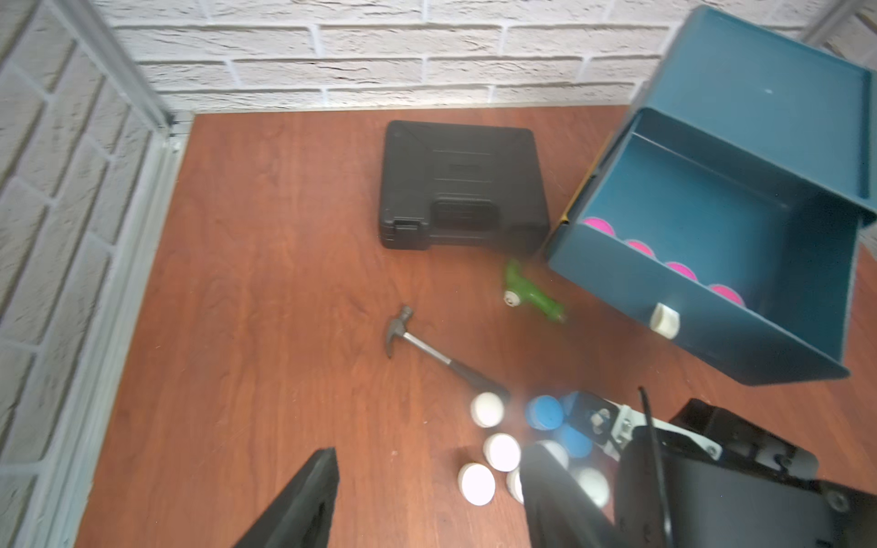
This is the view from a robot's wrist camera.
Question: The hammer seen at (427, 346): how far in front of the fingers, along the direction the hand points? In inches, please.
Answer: 9.8

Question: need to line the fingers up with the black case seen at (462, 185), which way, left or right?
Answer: right

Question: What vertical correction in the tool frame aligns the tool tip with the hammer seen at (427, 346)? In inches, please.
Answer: down 6.1

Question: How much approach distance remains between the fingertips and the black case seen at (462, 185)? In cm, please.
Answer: 37.1

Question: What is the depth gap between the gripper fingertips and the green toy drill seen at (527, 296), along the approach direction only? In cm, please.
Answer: 29.9

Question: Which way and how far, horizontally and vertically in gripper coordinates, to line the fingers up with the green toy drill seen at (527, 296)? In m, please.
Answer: right 0.129, down 0.115

